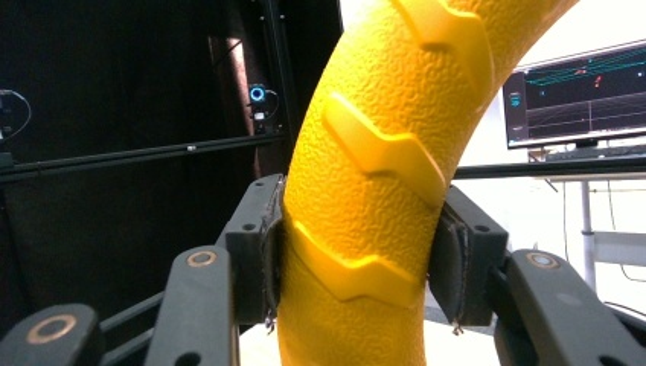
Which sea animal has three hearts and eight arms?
An octopus

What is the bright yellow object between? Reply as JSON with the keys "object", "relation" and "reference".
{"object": "yellow object", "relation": "between", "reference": "gripper fingers"}

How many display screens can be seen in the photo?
One

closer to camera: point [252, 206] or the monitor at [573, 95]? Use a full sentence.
Checking point [252, 206] against the monitor at [573, 95], the one with less depth is point [252, 206].

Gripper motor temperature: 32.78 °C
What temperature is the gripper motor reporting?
32.78 °C

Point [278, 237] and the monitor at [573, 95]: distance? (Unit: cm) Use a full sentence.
The vector from point [278, 237] to the monitor at [573, 95] has a length of 165.5 centimeters.

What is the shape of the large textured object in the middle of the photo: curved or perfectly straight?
Curved

